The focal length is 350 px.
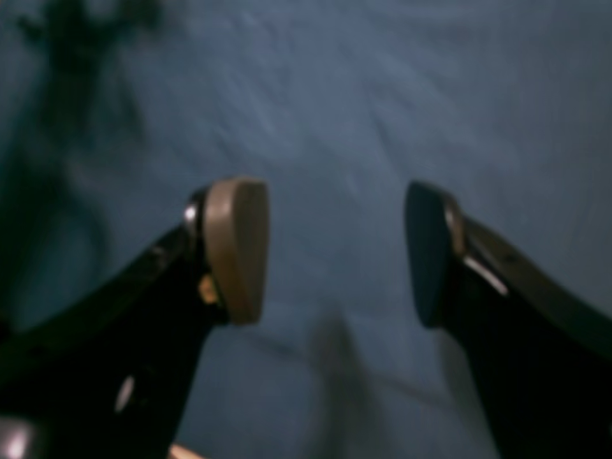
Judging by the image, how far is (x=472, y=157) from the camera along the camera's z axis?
149 mm

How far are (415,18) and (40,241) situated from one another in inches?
10.30

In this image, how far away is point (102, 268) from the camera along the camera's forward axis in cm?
21.9

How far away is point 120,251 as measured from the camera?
0.215 m

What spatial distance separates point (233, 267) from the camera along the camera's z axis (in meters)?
0.086

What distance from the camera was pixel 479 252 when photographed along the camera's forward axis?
0.076 metres

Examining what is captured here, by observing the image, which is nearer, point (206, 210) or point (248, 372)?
point (206, 210)

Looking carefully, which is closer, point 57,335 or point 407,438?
point 57,335

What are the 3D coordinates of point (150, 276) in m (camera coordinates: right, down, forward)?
(-0.032, 0.010, 0.076)

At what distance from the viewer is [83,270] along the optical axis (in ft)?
0.735

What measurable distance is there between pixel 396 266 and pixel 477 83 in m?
0.091

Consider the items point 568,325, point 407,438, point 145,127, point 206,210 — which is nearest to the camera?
point 568,325

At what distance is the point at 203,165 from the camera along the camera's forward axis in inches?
7.97

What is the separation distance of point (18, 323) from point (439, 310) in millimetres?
265

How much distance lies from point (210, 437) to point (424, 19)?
23.0 centimetres

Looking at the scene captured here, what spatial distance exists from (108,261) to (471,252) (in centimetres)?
21.0

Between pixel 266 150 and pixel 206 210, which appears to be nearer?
pixel 206 210

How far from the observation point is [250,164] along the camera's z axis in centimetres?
19.1

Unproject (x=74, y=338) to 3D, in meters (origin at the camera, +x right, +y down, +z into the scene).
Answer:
(-0.038, 0.018, 0.060)

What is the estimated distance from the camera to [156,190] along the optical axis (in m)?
0.212

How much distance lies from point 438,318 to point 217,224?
0.061m

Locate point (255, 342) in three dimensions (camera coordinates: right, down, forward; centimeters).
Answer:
(-2.4, 5.6, 17.4)

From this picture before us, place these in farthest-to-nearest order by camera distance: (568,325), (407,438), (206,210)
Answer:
(407,438), (206,210), (568,325)
